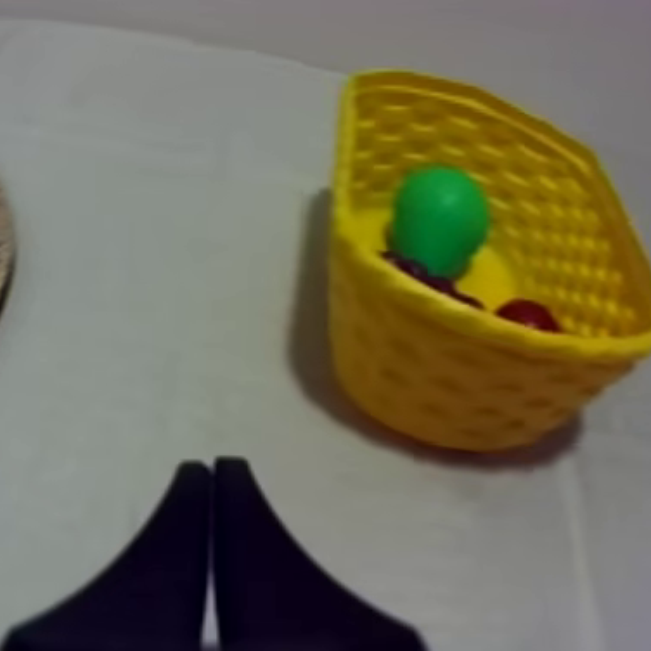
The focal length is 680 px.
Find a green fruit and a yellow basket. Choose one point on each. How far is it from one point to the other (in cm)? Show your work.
Green fruit: at (440, 206), depth ≈ 37.3 cm
Yellow basket: at (471, 380), depth ≈ 26.5 cm
Difference across the image ≈ 9.4 cm
Depth difference = 37.3 - 26.5 = 10.8 cm
Straight-line distance = sqrt(difference across the image^2 + depth difference^2) = sqrt(9.4^2 + 10.8^2) = 14.3 cm
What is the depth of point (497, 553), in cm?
29.4
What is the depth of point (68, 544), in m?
0.262
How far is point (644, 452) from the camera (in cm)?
35.6
